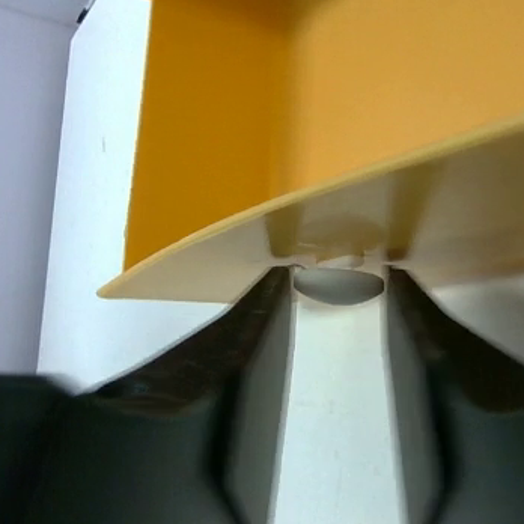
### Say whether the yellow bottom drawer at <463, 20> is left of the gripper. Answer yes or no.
no

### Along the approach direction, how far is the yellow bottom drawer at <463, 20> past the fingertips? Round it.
7 centimetres from the fingertips.

